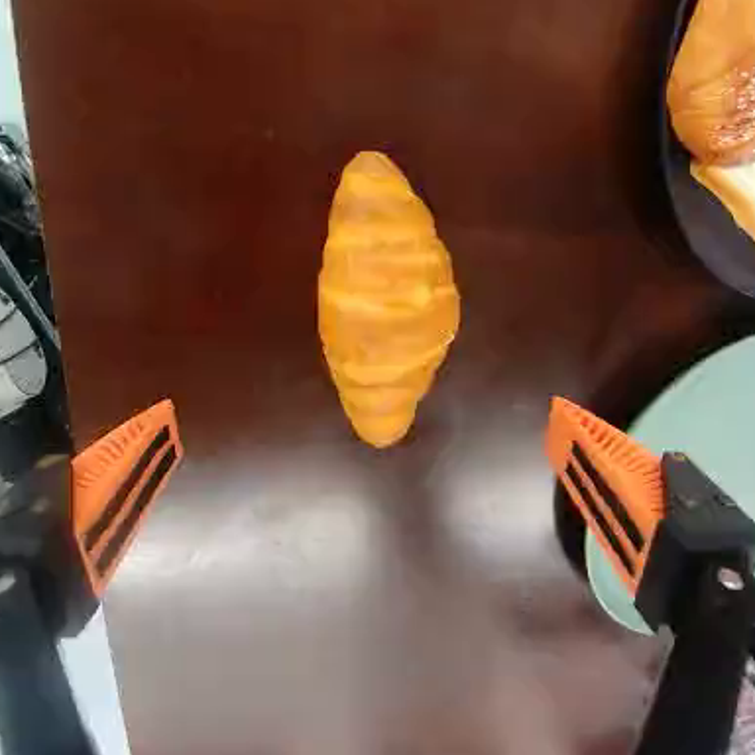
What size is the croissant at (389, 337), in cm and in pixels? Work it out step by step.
Physical span ≈ 14.1 cm
Opposite edges: (389, 158), (389, 445)
Span in the image = 445 - 158 = 287 px
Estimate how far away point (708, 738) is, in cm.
7.7
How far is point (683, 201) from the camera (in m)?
0.264
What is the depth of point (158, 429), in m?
0.163
